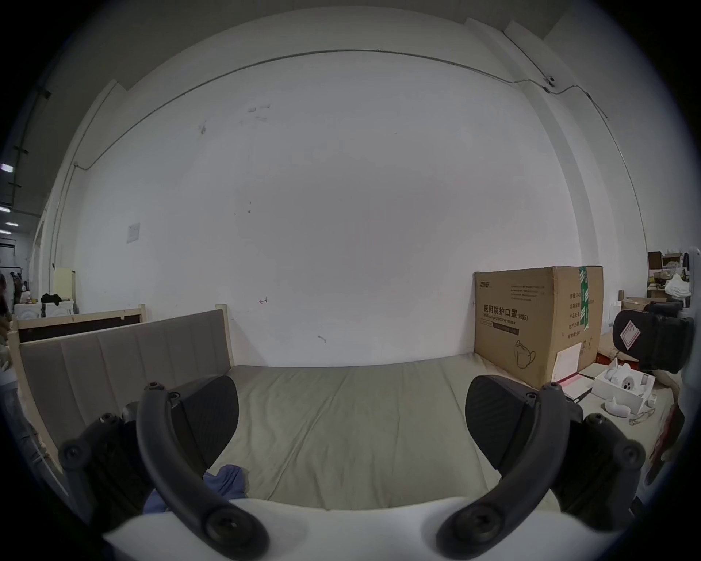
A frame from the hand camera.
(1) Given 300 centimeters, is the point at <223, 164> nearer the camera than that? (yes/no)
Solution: yes
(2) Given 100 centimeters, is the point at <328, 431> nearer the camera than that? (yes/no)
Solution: yes
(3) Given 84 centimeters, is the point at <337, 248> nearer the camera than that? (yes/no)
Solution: no
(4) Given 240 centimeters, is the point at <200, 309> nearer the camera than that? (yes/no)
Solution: yes
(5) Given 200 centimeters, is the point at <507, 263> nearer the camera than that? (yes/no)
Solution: yes
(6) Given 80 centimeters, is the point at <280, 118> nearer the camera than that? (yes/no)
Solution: no
